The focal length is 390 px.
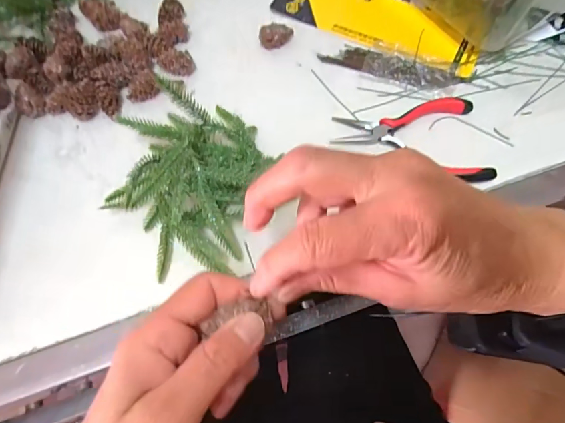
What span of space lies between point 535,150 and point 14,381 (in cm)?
46.8

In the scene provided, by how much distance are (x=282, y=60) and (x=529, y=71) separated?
24.6 centimetres

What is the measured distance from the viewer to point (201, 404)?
0.16 metres

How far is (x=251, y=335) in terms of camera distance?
7.09 inches

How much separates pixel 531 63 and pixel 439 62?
0.10 meters

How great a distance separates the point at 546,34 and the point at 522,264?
0.36 metres

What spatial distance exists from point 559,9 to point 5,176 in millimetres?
572

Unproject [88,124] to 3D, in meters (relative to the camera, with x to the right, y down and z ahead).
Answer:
(-0.184, -0.083, 0.373)

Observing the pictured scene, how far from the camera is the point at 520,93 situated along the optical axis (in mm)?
379

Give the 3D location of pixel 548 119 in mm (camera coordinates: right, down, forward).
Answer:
(248, -85, 366)

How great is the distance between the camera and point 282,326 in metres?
0.50

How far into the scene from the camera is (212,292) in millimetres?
200

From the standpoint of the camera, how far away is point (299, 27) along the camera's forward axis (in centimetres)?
41.9

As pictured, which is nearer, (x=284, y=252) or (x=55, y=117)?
(x=284, y=252)

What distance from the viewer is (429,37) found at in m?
0.41

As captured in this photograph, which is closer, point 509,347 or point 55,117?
point 509,347

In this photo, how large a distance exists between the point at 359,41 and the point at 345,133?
0.12 meters

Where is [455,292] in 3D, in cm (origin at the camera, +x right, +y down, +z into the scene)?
(7.1, 3.3, 16.0)

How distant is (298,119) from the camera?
0.38 metres

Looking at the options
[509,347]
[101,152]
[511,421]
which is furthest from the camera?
[511,421]

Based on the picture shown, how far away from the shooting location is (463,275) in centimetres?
15.6

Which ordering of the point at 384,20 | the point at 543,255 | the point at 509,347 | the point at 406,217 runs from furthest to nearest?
the point at 384,20 → the point at 509,347 → the point at 543,255 → the point at 406,217

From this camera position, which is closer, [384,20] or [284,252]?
[284,252]
